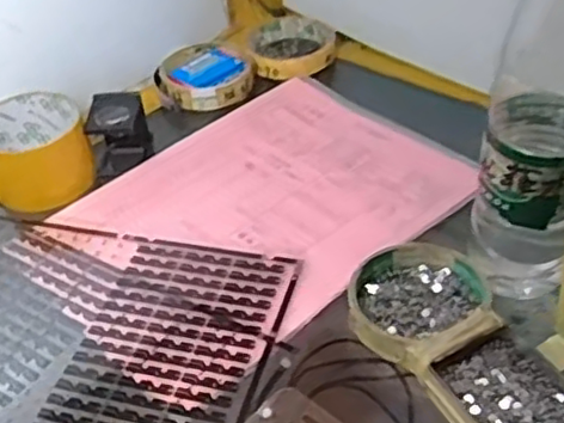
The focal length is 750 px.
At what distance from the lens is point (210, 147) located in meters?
0.60

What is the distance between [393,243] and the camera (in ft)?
1.58

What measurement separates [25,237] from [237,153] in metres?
0.17

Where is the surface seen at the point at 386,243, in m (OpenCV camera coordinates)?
(0.066, 0.021, 0.486)

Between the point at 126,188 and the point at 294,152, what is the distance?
132 mm

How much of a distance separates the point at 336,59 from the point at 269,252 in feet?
0.85

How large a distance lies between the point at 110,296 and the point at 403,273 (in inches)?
7.36

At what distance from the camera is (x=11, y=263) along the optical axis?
50.6 centimetres

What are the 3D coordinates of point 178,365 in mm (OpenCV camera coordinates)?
(-61, 90, 434)

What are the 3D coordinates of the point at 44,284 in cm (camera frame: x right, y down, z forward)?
(-15.6, 4.9, 49.1)

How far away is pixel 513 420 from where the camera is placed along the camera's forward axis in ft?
1.29

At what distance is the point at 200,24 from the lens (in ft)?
2.33

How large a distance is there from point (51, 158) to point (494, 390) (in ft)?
1.11

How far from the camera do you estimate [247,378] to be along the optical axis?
42.5 cm

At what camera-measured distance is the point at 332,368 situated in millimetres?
605

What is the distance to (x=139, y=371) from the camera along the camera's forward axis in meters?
0.43

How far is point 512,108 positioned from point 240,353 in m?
0.21

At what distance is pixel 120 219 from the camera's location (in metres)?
0.54
